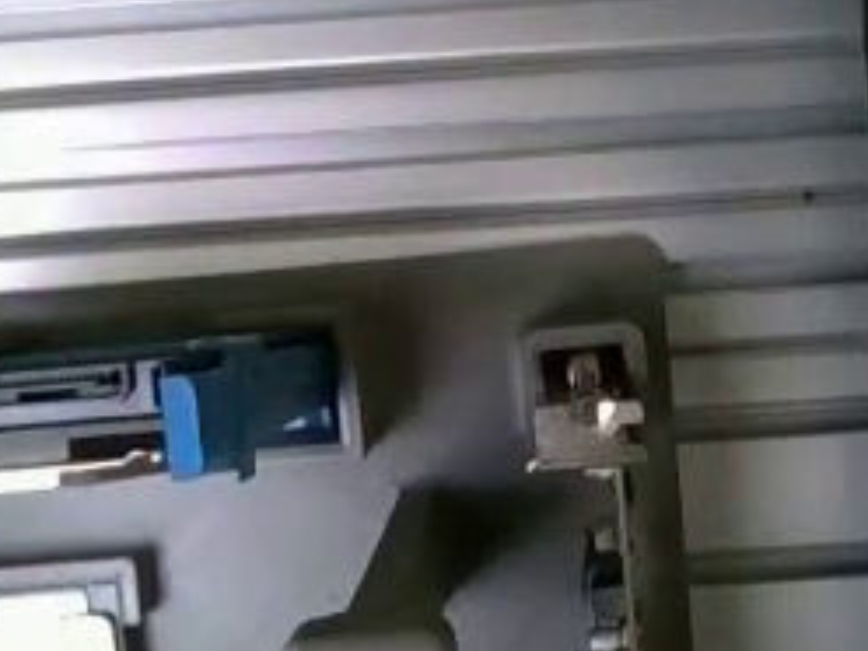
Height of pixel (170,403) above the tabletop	0.165 m
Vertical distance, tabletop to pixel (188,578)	0.000 m
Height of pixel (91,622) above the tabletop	0.018 m
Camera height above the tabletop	0.372 m
